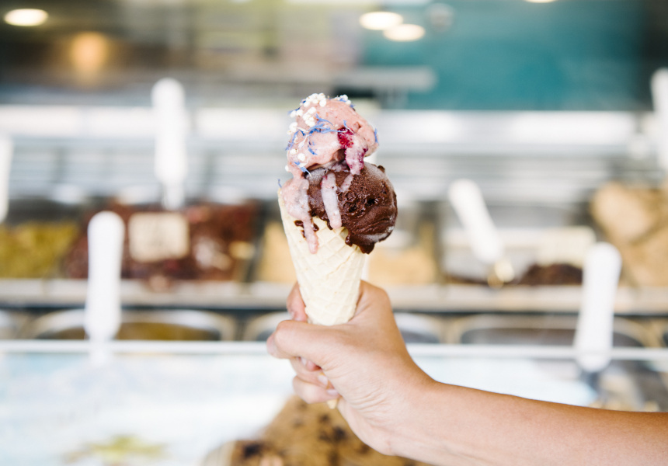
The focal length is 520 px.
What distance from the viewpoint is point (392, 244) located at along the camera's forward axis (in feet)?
11.2

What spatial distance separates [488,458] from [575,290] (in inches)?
72.6

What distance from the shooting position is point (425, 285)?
284 centimetres

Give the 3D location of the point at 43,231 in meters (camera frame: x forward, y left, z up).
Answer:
(3.14, 1.74, 0.01)

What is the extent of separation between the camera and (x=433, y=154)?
336 cm

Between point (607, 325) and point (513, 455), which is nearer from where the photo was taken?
point (513, 455)

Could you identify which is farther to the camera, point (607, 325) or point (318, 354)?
point (607, 325)

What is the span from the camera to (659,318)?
2.56 meters

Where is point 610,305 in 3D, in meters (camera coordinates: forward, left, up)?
(1.68, -0.88, -0.23)

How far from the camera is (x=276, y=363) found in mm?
1733

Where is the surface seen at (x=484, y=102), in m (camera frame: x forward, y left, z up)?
(3.22, -0.92, 0.80)

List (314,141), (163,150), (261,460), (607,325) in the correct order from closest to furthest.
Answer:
(314,141) → (261,460) → (607,325) → (163,150)

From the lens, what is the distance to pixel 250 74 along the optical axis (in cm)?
319

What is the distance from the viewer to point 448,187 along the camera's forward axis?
11.2 ft

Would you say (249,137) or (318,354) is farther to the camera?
(249,137)

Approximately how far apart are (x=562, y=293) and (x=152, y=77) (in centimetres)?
265

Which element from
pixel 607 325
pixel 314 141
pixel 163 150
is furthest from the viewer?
pixel 163 150

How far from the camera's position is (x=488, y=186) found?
3369 millimetres

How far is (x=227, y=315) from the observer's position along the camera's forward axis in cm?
262

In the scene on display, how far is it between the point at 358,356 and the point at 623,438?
539 millimetres

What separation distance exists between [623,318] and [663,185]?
4.08ft

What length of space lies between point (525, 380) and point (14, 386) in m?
1.60

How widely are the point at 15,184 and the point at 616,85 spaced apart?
3.84m
